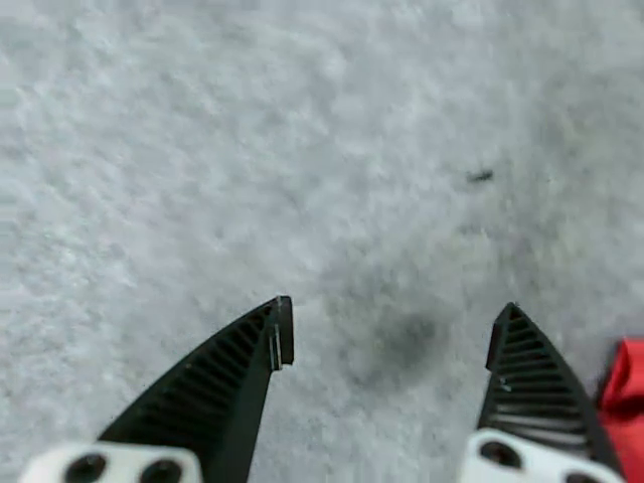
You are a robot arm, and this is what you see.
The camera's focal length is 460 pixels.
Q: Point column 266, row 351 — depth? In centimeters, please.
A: 11.5 centimeters.
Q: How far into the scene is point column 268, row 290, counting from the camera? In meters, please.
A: 0.158 meters.
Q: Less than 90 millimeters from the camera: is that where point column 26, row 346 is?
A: No.
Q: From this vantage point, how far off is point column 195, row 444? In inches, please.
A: 3.2 inches.
